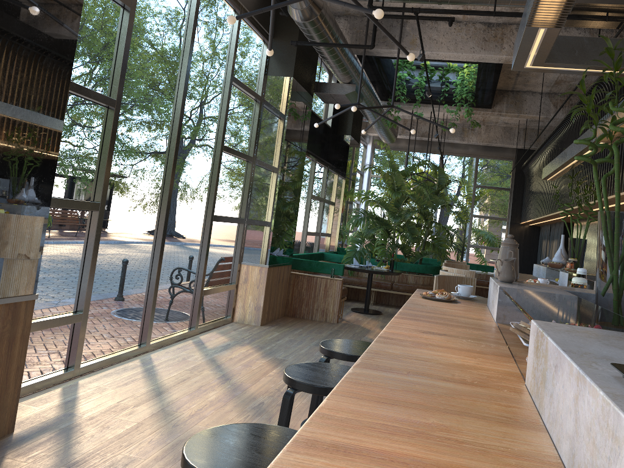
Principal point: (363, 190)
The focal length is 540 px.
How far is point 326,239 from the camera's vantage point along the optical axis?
36.0 feet

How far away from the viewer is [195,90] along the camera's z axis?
5.57 meters

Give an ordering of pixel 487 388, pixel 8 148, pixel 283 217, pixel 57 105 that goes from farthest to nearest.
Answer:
1. pixel 283 217
2. pixel 57 105
3. pixel 8 148
4. pixel 487 388

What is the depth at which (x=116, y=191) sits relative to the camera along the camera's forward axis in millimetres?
4467

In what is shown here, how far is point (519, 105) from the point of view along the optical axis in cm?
1059

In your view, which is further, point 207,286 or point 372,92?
point 372,92

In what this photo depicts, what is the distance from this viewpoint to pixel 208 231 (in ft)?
19.9

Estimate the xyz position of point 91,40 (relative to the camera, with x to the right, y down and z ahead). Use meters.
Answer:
(-2.01, -1.11, 3.99)

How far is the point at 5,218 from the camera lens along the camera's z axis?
9.41 ft

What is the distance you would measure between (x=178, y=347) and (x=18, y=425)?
7.39ft

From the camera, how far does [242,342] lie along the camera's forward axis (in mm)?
5909

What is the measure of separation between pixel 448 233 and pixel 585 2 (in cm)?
739

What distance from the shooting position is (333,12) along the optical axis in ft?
25.7

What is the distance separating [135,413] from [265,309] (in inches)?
138

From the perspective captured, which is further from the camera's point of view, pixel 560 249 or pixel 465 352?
pixel 560 249

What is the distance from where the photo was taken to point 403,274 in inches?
460

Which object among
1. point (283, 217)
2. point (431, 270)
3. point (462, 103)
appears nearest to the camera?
point (283, 217)

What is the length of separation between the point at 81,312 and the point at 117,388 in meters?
0.65

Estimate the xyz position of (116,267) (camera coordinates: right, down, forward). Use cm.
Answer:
(-209, 65, 457)

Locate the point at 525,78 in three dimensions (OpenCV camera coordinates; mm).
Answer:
(2926, -2033, 9785)

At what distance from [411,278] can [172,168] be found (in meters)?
6.32

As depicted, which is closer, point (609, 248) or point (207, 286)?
point (609, 248)

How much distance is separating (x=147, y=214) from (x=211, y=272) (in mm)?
1620
